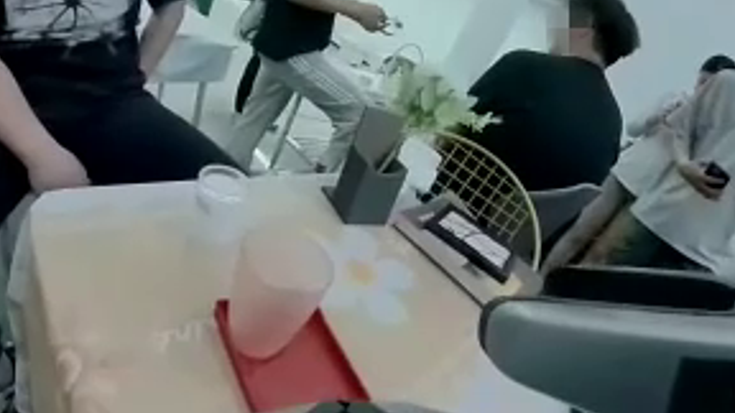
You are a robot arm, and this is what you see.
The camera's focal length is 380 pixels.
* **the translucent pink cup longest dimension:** 12.0 centimeters.
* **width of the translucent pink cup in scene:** 6.7 centimeters.
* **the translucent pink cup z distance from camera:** 26.7 centimeters.
